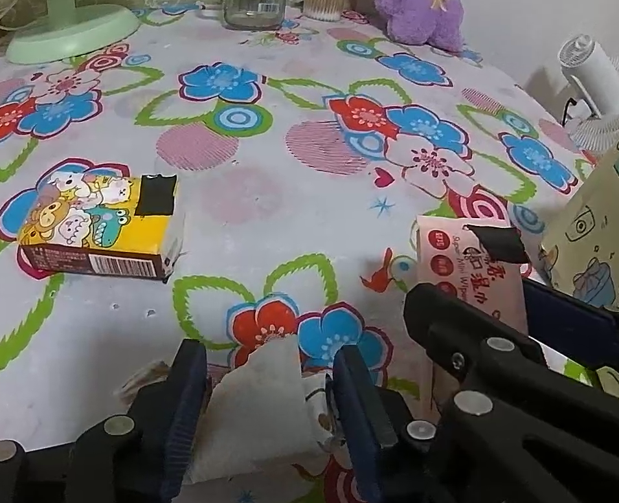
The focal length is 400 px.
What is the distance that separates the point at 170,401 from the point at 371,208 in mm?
173

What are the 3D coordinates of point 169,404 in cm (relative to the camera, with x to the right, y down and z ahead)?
(-3.1, 3.5, 8.1)

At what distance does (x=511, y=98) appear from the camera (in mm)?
411

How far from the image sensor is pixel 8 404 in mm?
120

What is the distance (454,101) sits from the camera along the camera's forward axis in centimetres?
36.0

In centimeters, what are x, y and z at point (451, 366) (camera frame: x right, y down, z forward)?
(3.9, 3.1, 9.9)

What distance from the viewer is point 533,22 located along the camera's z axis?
62.5 centimetres

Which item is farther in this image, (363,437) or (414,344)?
(414,344)

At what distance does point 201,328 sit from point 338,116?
0.671ft

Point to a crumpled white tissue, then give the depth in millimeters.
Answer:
(256, 411), 98 millimeters

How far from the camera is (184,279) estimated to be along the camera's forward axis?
17.8cm

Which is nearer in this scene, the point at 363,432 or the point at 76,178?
the point at 363,432

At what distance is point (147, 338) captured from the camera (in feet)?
0.507

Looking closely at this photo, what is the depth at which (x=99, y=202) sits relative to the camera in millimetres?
168

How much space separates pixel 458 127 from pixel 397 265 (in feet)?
0.614

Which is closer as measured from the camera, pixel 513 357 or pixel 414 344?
pixel 513 357

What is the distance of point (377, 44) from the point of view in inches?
17.51

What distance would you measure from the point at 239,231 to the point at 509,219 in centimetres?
17.9
